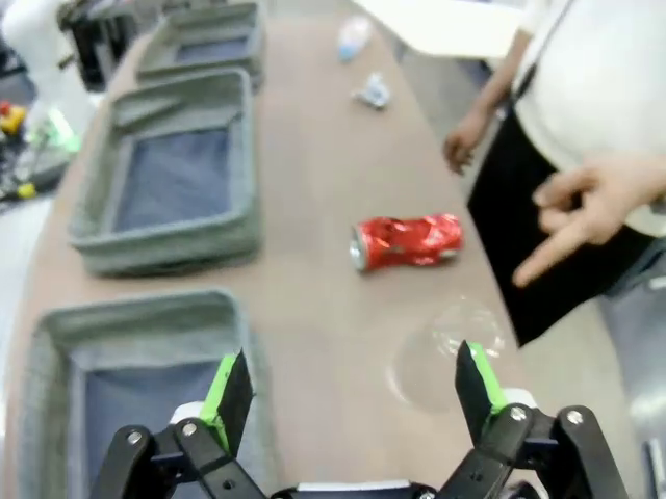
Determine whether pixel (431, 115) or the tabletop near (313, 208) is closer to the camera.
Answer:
The tabletop near (313, 208)
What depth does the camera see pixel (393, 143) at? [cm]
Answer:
56.3 cm
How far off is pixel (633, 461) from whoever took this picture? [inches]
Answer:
41.7 in
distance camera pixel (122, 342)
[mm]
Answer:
341 mm
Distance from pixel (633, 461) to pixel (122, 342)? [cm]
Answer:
181.1 cm
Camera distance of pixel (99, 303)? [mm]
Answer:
296 mm
